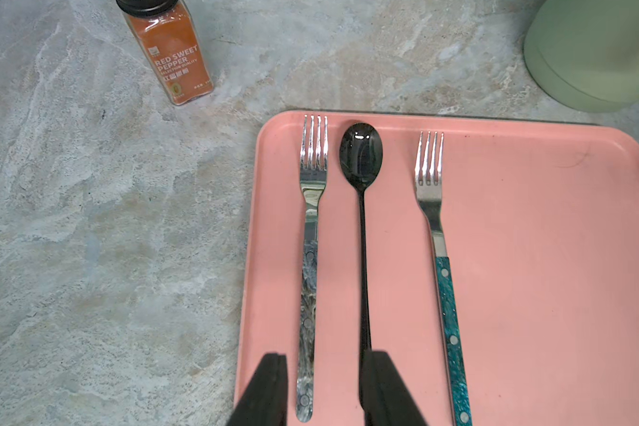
**Work out how far the gripper fingertips are from the teal-handled fork located at (431, 171). Measure in centimetres.**
23.0

**how far till the fingertips are even with the black spoon located at (360, 152)
Measure in centimetres.**
20.0

**which way to nudge the arm for the grey-handled fork located at (314, 171), left or right**
left

